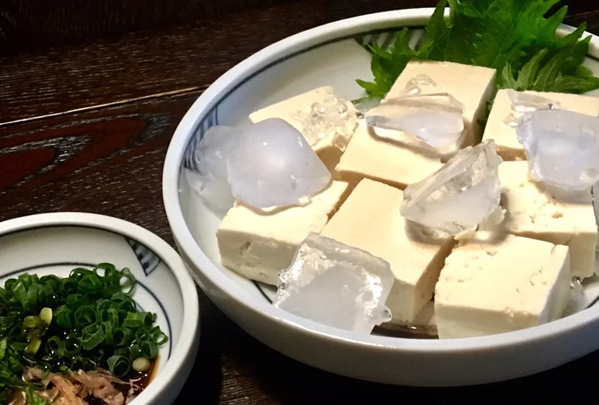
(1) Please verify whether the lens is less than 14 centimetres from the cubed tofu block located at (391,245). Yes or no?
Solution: No.
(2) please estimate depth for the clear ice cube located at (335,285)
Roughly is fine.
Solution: 34 centimetres.
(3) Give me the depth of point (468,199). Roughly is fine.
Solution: 35 centimetres.
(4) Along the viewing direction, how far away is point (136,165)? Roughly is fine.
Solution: 44 centimetres.
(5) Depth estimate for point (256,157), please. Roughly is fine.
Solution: 38 centimetres.
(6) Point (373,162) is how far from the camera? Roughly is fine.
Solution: 38 centimetres.
